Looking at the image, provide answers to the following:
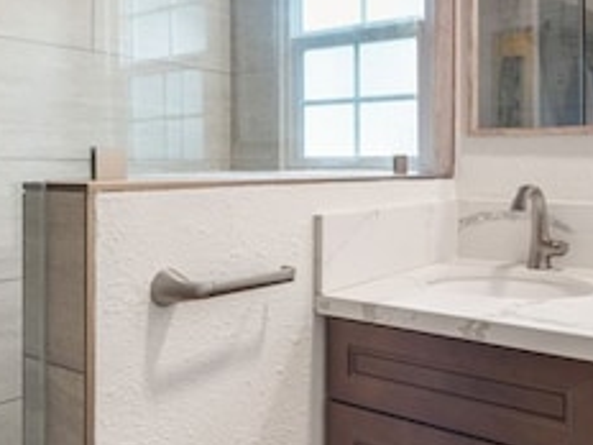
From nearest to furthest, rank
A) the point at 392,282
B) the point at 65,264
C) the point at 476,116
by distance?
the point at 65,264 < the point at 392,282 < the point at 476,116

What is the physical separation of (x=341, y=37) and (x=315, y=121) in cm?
26

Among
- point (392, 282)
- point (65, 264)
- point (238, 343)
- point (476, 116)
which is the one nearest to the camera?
point (65, 264)

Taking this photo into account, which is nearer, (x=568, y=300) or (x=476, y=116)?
(x=568, y=300)

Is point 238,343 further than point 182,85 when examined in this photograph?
No

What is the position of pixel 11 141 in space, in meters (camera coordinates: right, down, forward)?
(-0.61, -0.19, 1.54)

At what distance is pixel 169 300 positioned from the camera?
1.02m

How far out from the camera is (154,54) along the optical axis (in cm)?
164

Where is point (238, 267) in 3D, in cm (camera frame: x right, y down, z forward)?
(-9, 7, 114)

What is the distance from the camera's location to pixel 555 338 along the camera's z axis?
100 centimetres

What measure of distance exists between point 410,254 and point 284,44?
2.20ft

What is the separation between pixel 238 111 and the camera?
1677 millimetres

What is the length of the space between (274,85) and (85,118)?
49 cm

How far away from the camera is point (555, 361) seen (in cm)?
101

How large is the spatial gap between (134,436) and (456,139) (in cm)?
114

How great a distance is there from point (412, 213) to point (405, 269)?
0.13 meters

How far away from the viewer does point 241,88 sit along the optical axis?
67.7 inches

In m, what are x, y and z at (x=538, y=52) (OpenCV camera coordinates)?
(0.62, -0.44, 1.60)

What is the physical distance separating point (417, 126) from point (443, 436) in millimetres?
887

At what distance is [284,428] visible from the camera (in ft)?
4.21

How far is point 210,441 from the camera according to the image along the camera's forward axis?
1145 mm

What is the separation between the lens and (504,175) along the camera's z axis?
1693 millimetres
